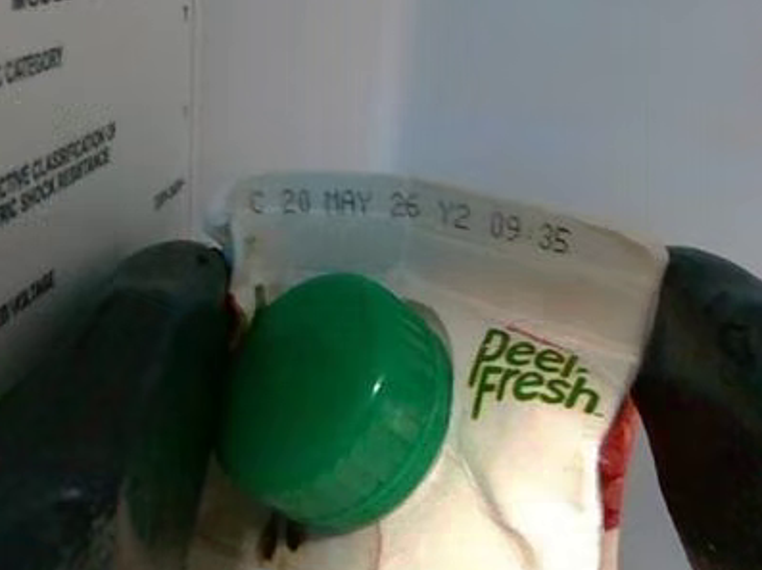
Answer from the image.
- Set the gripper width for the green cap: how wide is it?
- roughly 0.023 m
- i need the depth for the green cap
- Depth: 0.076 m.
